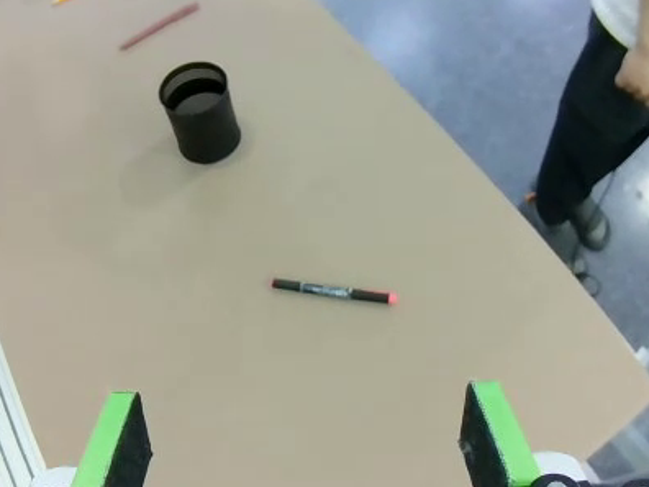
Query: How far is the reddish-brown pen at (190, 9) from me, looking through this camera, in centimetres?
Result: Depth: 88.1cm.
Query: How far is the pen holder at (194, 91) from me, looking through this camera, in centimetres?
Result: Depth: 70.6cm.
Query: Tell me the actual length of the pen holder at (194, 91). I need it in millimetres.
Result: Somewhere around 122mm.
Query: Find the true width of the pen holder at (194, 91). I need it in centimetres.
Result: Around 7.4cm, I'd say.
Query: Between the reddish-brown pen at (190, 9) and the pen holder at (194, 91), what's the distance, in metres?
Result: It's about 0.253m.
